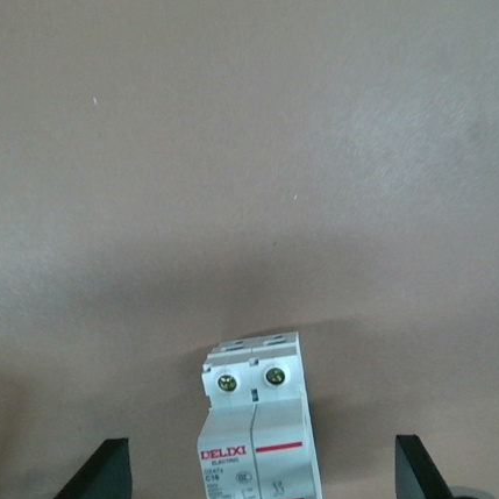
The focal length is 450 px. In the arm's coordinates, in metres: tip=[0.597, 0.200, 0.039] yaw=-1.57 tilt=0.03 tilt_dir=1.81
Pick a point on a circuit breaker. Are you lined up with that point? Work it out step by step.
Circuit breaker: at (261, 449)
Spot straight below the gripper: (262, 444)
Gap right in the image ≈ 0.001 m
Gap up in the image ≈ 0.007 m
Image right, in the arm's axes = (cos(yaw), sin(yaw)) = (cos(-1.57), sin(-1.57)) = (0.001, -1.000)
Image up, in the arm's axes = (-sin(yaw), cos(yaw)) = (1.000, 0.001)
Move = gap right · image right + gap up · image up = 0.001 · (0.001, -1.000) + 0.007 · (1.000, 0.001) = (0.007, -0.001) m
New position = tip + move = (0.597, 0.200) + (0.007, -0.001) = (0.604, 0.199) m
Distance to move = √(0.007² + (-0.001)²) = 0.007 m
Lined up (within 0.02 m)? 0.007 < 0.02, so yes
